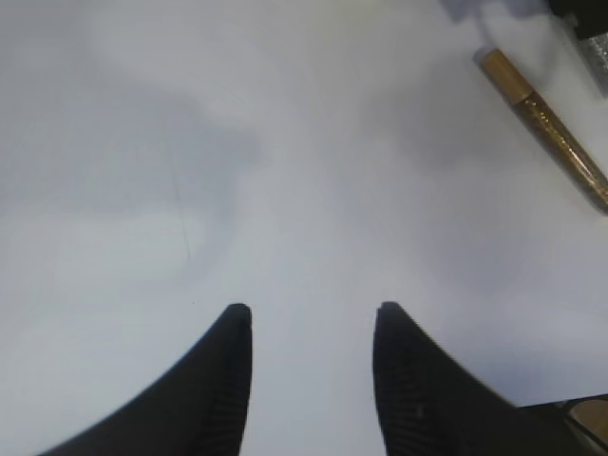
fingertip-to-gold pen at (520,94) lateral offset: 4 in to the right
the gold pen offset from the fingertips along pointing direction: 6 in
